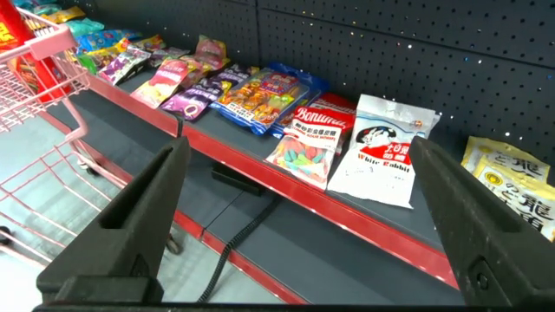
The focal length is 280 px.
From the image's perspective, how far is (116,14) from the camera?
1.071 meters

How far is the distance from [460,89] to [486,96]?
4.6 cm

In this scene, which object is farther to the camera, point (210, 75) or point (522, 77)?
point (210, 75)

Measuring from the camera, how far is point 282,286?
0.803 metres

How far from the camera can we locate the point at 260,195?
1.003m

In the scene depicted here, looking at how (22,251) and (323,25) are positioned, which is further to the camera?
(22,251)

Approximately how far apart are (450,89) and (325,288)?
1.917ft

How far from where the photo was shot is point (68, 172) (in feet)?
4.027

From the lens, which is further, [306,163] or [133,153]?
[133,153]

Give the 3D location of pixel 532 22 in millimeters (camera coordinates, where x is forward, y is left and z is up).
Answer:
(445, -394, 212)

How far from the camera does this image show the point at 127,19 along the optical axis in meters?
1.057

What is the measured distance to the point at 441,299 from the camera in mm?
760

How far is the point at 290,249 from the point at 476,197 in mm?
825

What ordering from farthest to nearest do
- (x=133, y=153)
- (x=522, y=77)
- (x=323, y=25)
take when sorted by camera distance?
(x=133, y=153), (x=323, y=25), (x=522, y=77)

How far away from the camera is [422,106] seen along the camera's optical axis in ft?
2.033

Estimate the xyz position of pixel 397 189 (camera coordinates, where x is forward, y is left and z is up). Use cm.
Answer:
(48.1, -20.1, -5.3)

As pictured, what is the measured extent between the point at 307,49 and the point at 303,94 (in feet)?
0.393

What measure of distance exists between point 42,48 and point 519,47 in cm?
78.7

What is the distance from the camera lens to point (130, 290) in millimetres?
61

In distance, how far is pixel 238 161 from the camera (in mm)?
592

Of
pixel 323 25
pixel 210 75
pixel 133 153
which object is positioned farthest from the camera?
pixel 133 153

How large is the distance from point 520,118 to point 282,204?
66.4cm

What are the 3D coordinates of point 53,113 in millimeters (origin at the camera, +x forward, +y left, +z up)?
(1257, 997, 196)
